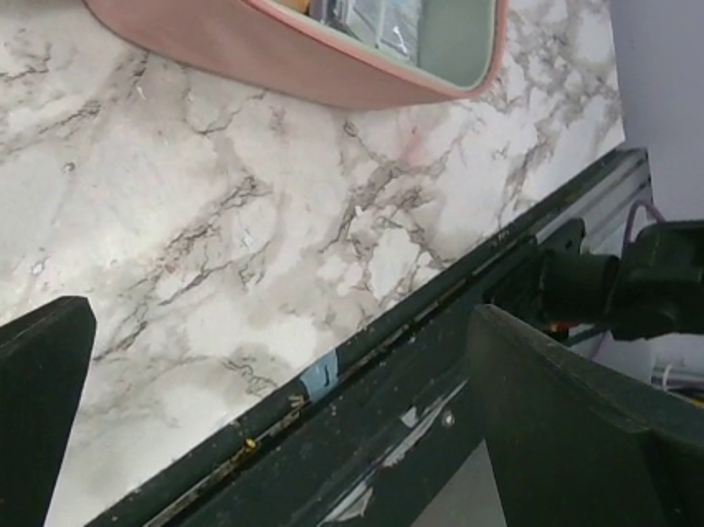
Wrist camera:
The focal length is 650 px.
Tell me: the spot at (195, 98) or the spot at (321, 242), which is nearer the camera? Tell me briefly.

It looks like the spot at (195, 98) is nearer.

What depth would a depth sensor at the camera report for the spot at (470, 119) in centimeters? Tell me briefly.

51.3 cm, roughly.

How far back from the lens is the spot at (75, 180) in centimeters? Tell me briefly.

That's 26.7 cm.

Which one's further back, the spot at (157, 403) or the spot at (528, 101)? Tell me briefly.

The spot at (528, 101) is the more distant one.

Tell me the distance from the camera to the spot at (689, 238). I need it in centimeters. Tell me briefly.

49.8 cm from the camera.

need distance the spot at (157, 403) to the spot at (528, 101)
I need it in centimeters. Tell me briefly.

roughly 43.2 cm

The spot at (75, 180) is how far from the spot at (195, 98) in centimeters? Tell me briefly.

Around 7.7 cm.

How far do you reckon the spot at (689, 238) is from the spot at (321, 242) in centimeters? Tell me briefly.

I'd say 29.1 cm.

